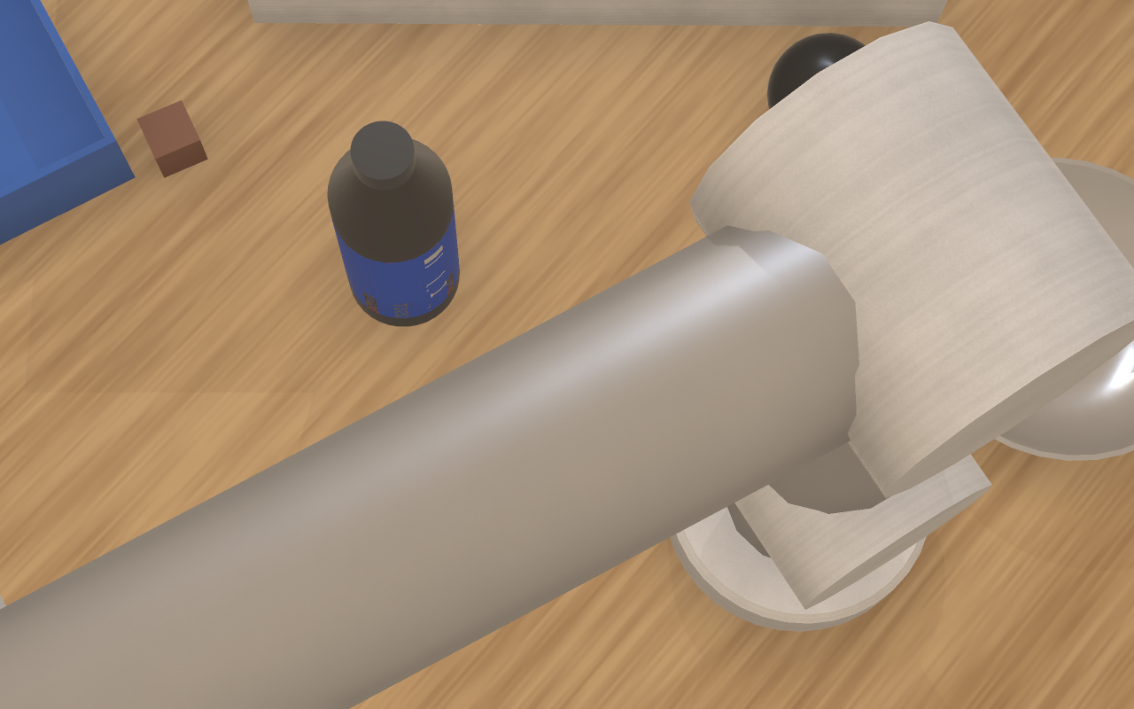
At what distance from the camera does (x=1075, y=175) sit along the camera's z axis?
3.344 feet

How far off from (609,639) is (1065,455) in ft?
0.846

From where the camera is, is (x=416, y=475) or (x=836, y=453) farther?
(x=836, y=453)

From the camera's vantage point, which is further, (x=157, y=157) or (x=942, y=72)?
(x=157, y=157)

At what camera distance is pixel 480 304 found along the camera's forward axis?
102.6cm

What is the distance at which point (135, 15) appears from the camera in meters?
1.074

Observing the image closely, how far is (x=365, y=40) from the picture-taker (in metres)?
1.072

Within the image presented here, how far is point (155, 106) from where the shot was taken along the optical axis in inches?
41.60

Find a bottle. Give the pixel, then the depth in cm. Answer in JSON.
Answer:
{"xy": [395, 225], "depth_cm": 89.5}

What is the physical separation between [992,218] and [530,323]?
492mm

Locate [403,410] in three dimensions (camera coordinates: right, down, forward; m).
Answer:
(-0.052, 0.018, 0.580)

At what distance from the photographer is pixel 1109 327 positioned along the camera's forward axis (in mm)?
548

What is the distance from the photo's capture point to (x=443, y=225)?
0.916 meters

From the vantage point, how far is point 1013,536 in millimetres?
994

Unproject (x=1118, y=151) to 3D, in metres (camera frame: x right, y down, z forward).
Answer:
(0.319, -0.118, 1.063)

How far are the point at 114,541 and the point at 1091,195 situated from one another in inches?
22.34

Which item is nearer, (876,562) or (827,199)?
(827,199)

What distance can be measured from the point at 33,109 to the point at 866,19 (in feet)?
1.586
